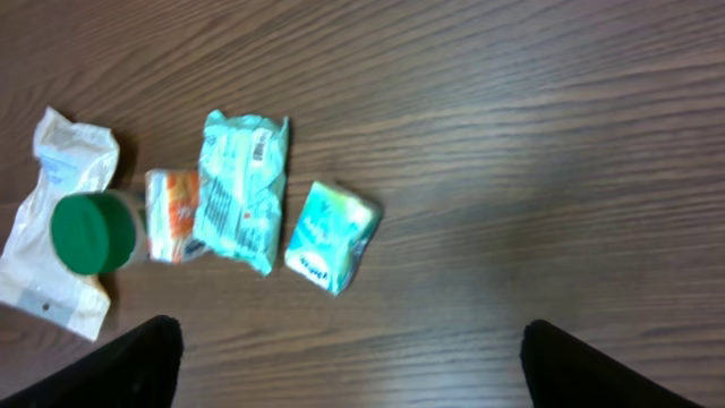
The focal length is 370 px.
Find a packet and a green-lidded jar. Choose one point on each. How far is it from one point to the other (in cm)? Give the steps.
Packet: at (242, 156), depth ≈ 30.2 cm
Green-lidded jar: at (99, 239), depth ≈ 27.8 cm
Gap in the image plane ≈ 12.2 cm
Depth gap = 30.2 − 27.8 = 2.4 cm
Distance = √(gap in the image plane² + depth gap²) = √(12.2² + 2.4²) = 12.4 cm
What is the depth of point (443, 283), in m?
0.277
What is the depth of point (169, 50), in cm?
34.3
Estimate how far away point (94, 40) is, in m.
0.374
